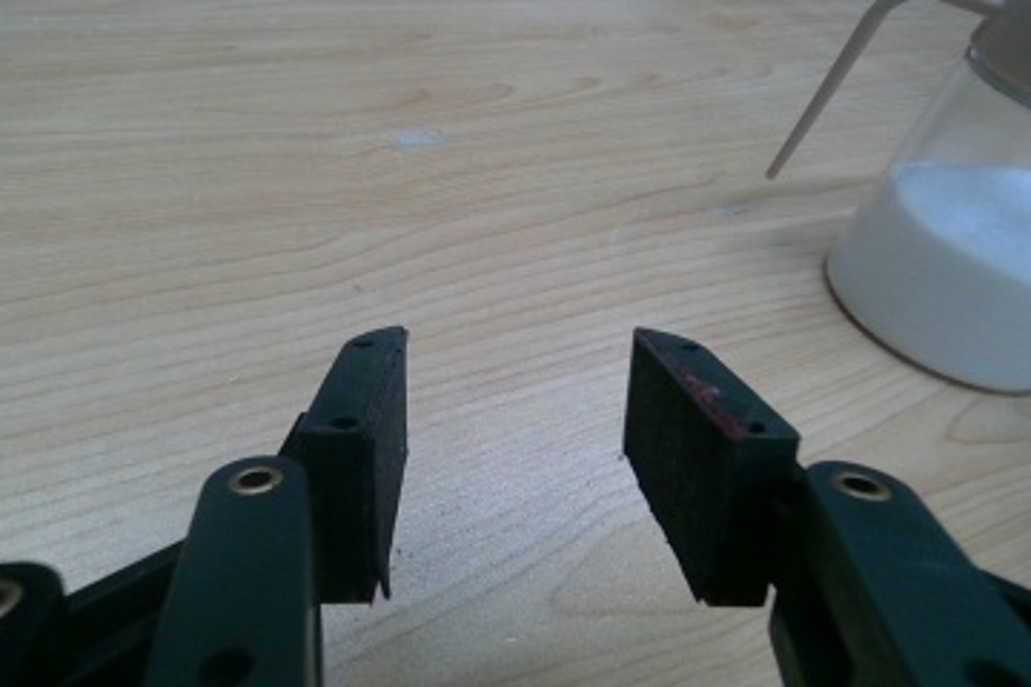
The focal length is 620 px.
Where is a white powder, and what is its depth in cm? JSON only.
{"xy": [949, 256], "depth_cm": 17.3}
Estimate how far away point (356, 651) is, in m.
0.118
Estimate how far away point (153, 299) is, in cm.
17.4
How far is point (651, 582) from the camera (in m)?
0.134
